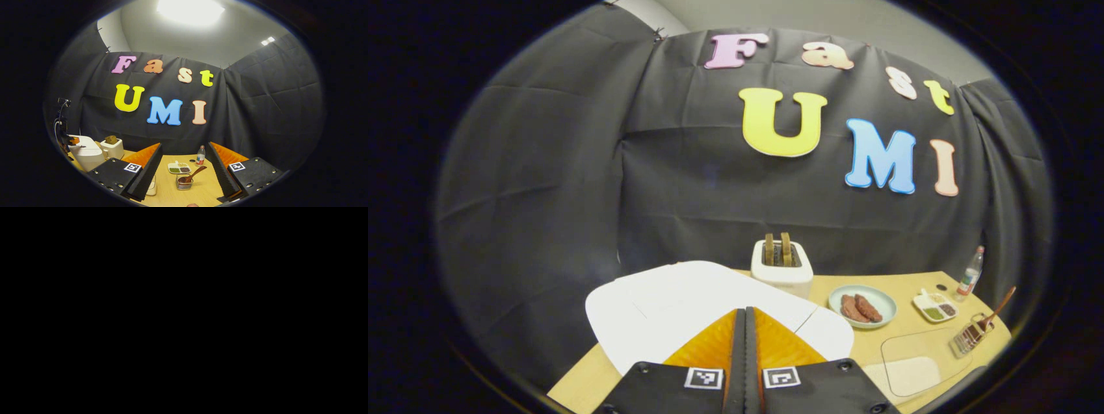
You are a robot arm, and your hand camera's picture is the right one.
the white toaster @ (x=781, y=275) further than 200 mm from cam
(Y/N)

Y

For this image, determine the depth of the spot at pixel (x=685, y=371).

approximately 60 mm

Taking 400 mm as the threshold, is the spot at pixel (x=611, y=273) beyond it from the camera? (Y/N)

Y

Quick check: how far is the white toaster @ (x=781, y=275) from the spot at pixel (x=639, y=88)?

approximately 1159 mm

